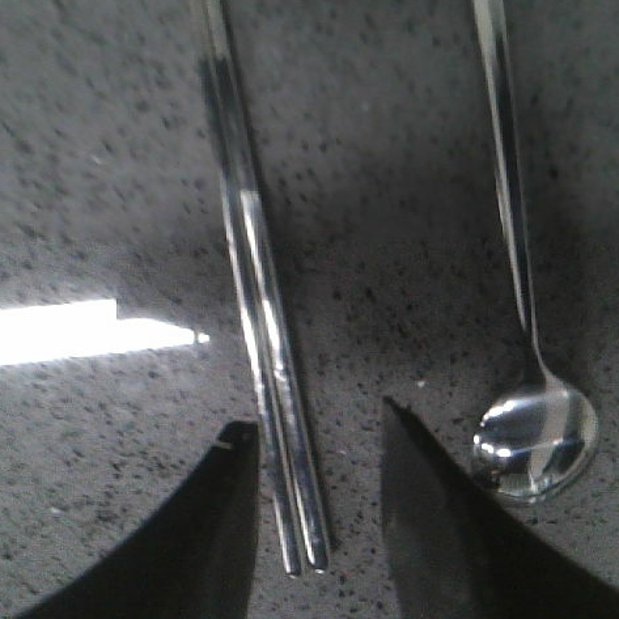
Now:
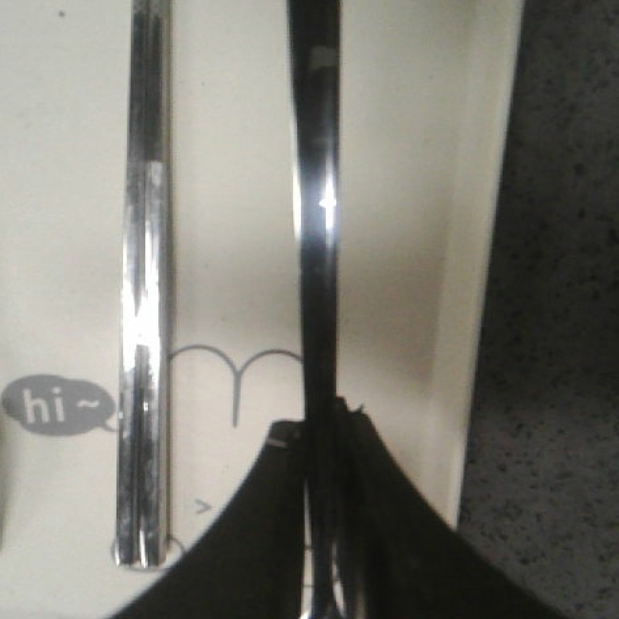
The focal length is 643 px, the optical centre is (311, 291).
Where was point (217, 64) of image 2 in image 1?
out of view
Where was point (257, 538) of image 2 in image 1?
on the gripper
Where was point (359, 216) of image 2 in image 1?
out of view
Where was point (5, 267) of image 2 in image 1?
out of view
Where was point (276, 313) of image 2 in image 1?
out of view
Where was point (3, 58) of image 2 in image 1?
out of view
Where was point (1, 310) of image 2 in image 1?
out of view
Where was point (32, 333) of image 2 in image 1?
out of view
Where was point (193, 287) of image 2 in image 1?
out of view
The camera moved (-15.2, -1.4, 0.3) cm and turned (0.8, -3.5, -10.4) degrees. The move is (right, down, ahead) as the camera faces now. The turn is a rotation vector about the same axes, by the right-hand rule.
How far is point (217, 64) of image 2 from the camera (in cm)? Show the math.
In image 1: out of view, so can't triangulate
Depth ≈ 16.5 cm
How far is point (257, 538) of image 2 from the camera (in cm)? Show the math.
In image 1: it moves with the camera, so can't triangulate
Depth ≈ 7.6 cm
